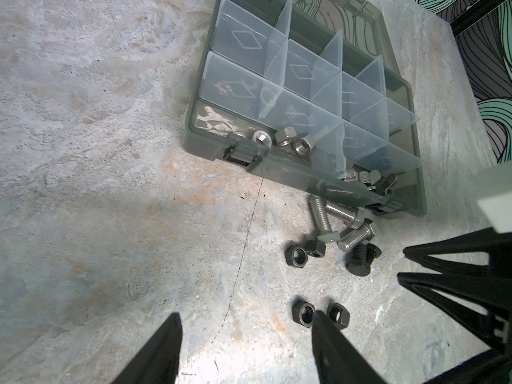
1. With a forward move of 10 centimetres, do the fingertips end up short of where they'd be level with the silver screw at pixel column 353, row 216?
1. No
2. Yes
2
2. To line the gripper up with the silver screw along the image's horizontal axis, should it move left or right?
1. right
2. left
1
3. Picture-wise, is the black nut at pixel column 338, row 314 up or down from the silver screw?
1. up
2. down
2
